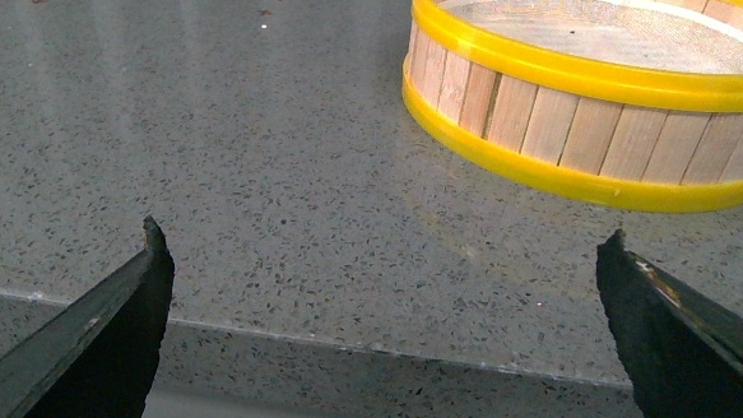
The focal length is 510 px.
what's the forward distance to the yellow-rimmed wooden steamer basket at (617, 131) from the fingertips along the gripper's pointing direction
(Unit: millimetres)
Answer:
It's 117 mm.
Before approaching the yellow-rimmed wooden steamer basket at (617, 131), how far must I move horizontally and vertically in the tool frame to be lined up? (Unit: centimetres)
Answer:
It's 11.4 cm to the right and 3.2 cm down.
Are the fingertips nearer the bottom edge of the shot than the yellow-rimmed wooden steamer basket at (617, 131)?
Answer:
Yes.
